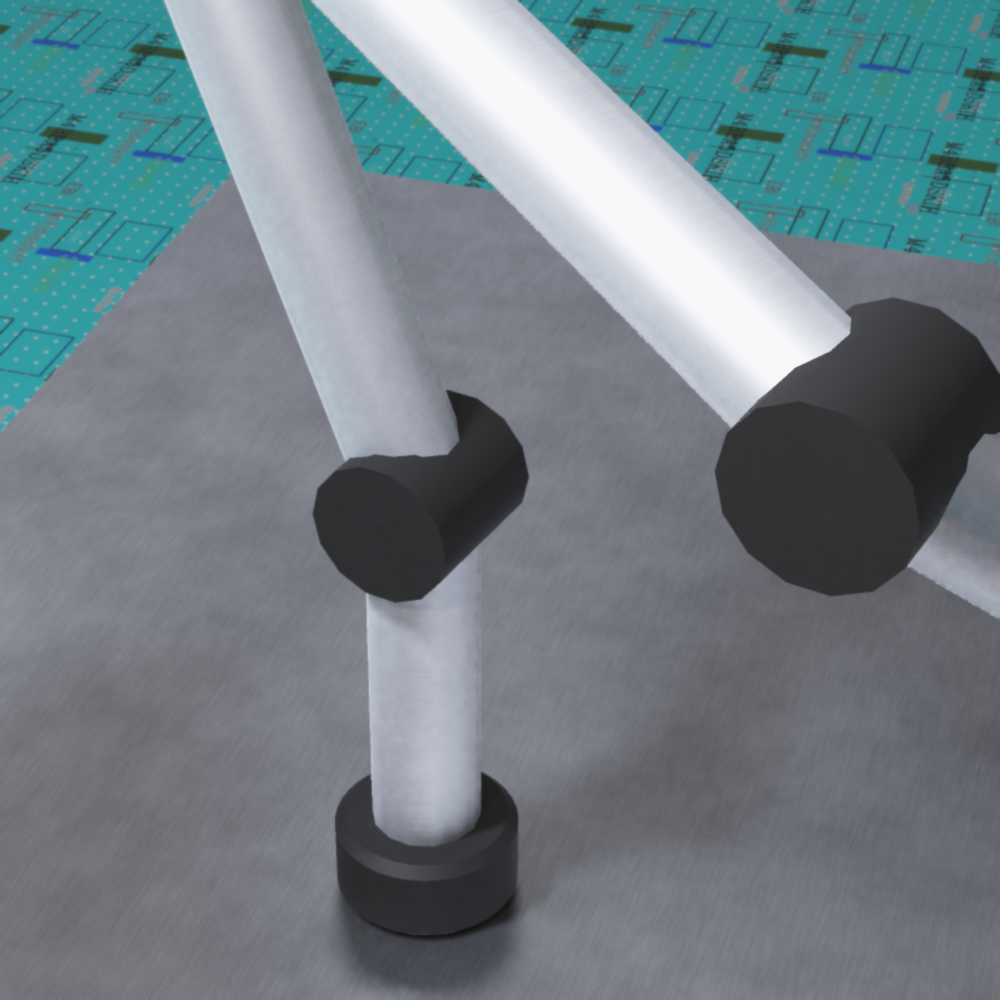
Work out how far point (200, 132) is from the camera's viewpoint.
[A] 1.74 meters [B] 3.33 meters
B
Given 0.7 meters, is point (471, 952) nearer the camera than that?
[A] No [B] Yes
A
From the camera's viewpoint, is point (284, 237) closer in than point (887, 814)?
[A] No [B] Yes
B
